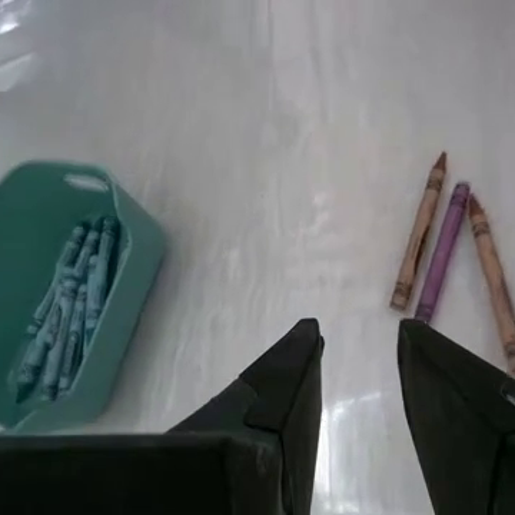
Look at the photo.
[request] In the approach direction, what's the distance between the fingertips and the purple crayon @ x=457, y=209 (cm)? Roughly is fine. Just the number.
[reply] 14
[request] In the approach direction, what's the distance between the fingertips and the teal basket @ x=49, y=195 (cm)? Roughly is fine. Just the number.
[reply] 20
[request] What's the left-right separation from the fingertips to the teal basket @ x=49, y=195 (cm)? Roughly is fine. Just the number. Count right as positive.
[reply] -19
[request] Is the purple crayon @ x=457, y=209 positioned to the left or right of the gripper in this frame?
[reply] right
